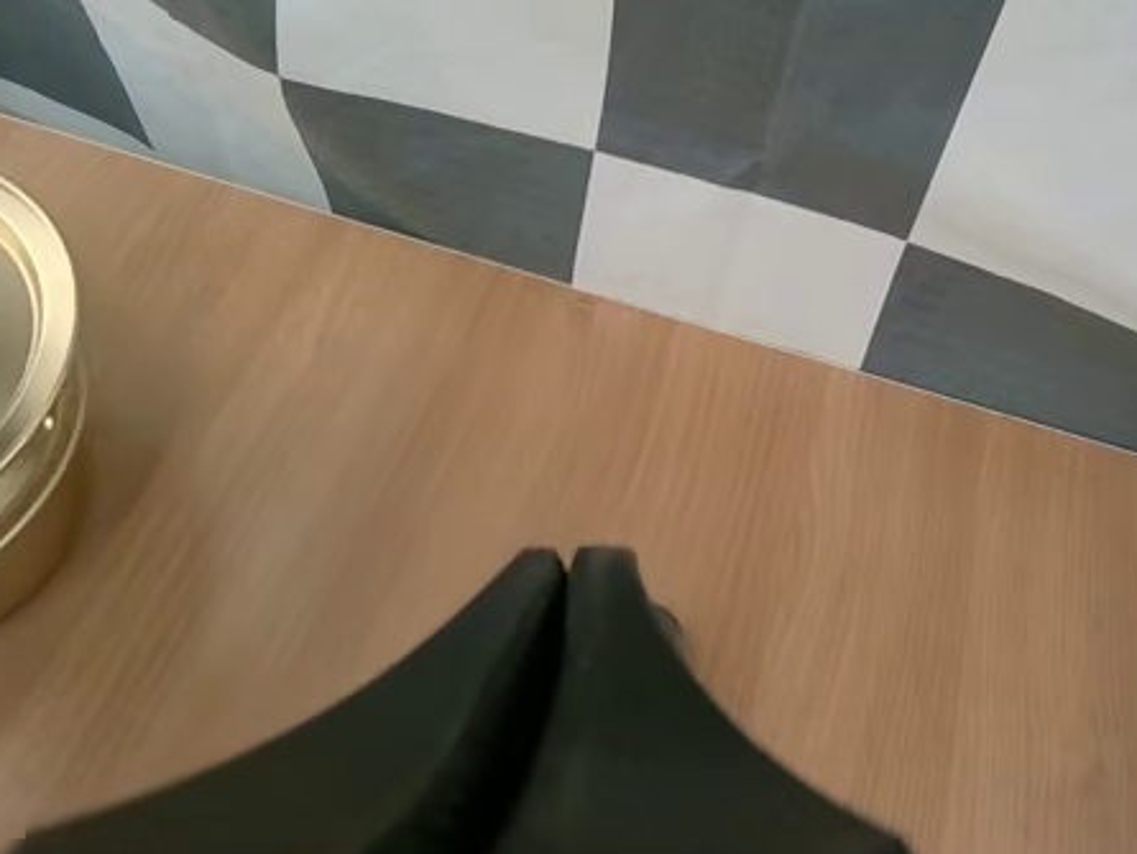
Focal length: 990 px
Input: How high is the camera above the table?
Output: 41.2 cm
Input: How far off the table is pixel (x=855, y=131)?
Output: 12.6 cm
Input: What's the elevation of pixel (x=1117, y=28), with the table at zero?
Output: 20.6 cm
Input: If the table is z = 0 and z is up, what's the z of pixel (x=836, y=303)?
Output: 3.0 cm
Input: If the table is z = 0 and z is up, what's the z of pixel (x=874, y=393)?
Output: 0.0 cm
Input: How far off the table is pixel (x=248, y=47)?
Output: 7.7 cm
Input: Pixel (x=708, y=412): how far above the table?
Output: 0.0 cm
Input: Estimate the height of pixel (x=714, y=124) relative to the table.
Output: 10.6 cm
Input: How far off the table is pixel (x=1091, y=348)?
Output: 5.8 cm
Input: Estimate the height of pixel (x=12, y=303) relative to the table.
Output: 9.4 cm
